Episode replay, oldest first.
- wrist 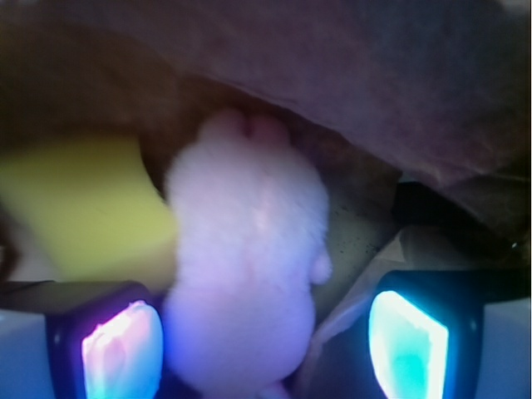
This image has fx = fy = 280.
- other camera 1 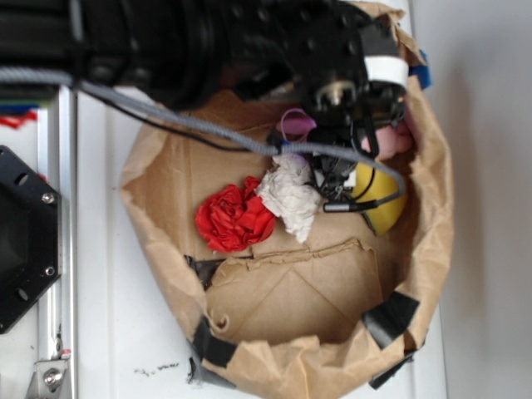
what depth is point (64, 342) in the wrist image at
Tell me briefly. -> It's roughly 4.4 cm from the lens.
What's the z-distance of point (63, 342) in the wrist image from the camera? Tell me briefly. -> I'd say 4.3 cm.
